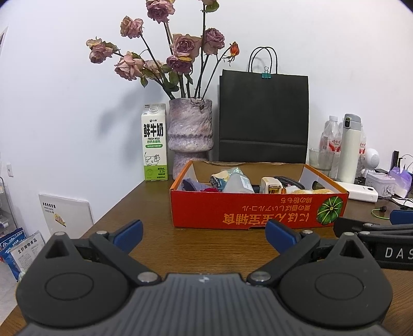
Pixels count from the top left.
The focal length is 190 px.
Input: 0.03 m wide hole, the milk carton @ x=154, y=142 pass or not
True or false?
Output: false
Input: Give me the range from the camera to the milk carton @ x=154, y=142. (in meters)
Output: about 0.555 m
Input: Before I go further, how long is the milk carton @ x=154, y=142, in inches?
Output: about 9.3 in
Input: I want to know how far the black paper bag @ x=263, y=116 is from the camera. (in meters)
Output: about 0.500 m
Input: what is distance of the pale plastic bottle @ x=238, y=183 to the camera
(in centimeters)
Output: about 35.4 cm
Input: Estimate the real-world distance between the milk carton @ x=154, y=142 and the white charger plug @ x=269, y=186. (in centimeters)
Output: about 35.9 cm
